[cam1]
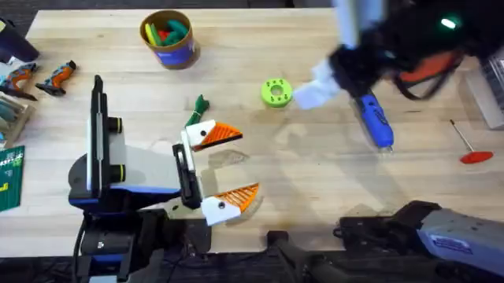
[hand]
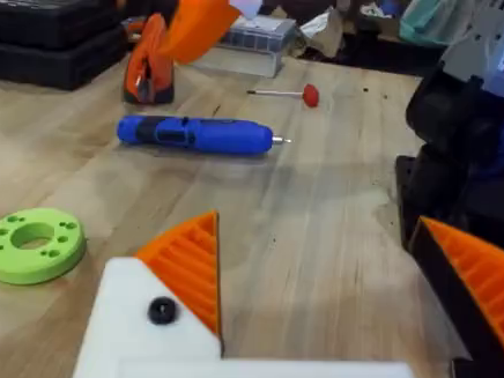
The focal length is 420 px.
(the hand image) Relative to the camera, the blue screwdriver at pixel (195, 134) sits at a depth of 54.0 centimetres.
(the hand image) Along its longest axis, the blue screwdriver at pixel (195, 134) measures 20.2 centimetres.
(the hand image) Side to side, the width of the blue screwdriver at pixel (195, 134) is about 4.2 centimetres.
